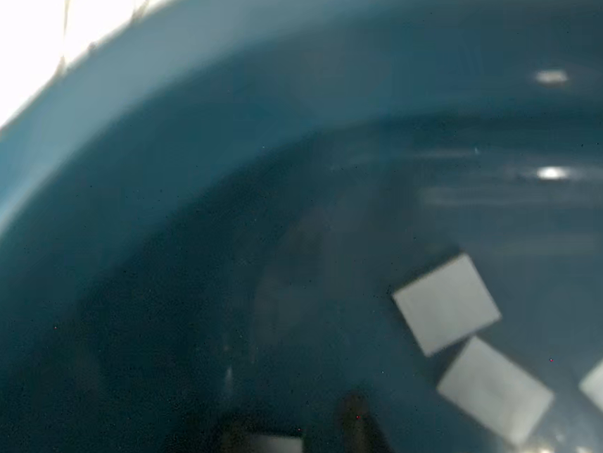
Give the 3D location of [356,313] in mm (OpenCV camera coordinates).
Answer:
(11, 16, 99)

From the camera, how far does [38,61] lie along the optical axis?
0.337 ft

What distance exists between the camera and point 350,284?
9.8 cm

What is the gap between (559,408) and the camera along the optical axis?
9.7 centimetres

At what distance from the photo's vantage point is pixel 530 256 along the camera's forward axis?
0.304ft

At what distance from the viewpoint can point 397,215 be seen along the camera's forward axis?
0.095m

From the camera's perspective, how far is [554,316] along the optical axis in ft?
0.309

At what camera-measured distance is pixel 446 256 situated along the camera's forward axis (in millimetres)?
95

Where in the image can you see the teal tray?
(100, 139)

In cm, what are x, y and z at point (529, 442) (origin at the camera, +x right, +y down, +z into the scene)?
(4.5, 3.9, 9.9)

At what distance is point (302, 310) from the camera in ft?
0.329
